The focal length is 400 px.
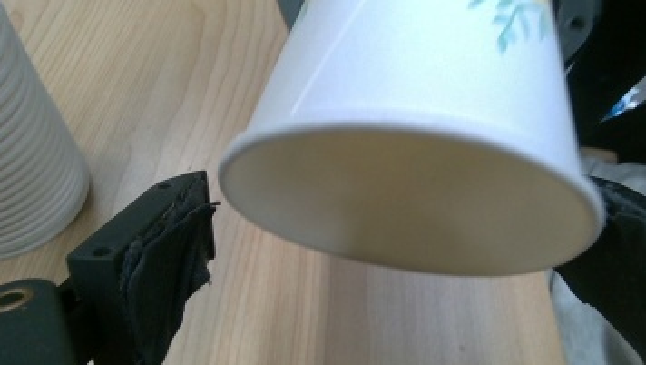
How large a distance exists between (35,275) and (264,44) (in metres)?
0.20

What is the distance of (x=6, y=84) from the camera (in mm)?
134

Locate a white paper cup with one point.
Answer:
(411, 84)

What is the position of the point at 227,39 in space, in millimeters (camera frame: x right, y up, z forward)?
(-68, 102, 284)

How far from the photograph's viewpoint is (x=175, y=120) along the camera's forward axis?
0.787 ft

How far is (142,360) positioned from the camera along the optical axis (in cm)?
7.2

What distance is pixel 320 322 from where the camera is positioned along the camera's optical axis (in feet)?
0.64

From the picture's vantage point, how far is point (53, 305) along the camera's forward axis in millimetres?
61

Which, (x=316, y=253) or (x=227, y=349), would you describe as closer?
(x=227, y=349)

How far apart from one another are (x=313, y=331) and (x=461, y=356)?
0.08 m

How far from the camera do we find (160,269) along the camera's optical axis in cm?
7.5

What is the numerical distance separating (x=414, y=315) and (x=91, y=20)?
27.6 centimetres

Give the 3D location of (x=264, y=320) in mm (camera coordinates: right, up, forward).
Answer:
(-28, -67, 192)

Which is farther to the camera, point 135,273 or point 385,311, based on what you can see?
point 385,311

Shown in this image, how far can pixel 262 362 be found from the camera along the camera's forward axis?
7.16 inches

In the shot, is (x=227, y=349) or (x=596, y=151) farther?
(x=596, y=151)

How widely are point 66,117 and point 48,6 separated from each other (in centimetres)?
9.5

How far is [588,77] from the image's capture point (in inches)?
13.41
